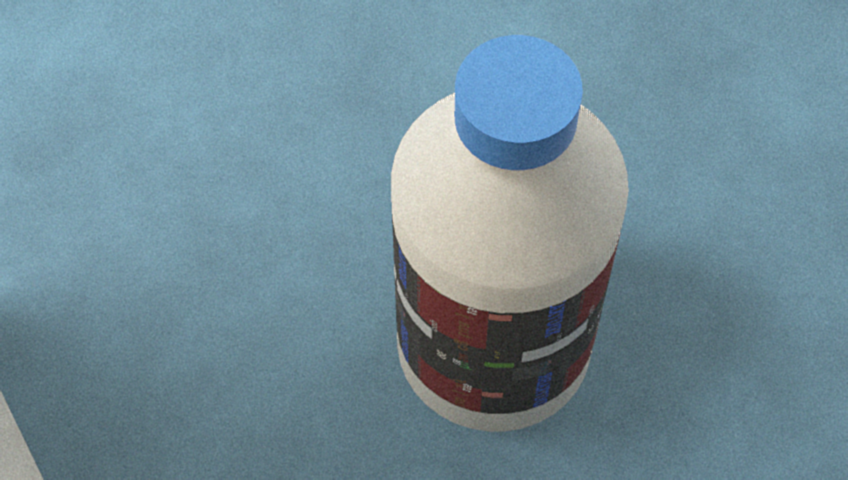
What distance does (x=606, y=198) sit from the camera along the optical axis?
0.394 metres

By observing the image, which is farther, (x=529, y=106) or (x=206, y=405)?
(x=206, y=405)

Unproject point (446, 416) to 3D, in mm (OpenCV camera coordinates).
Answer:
(7, 55, 483)

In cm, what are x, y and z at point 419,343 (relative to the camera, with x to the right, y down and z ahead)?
(-0.1, 3.0, 45.0)

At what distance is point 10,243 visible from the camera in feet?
1.684

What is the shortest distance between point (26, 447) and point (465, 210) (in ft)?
0.569

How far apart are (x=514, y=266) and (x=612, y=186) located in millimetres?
34

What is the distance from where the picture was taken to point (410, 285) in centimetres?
42.3

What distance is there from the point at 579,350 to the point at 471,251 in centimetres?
7.7

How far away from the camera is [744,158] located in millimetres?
528

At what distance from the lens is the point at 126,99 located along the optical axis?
1.768ft

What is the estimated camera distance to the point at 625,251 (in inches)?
20.14

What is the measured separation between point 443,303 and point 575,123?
6.9 centimetres

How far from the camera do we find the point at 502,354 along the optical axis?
429mm

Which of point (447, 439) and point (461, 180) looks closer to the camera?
point (461, 180)

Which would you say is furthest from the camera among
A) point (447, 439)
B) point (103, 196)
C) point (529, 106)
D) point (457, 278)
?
point (103, 196)

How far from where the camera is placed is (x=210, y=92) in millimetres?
540
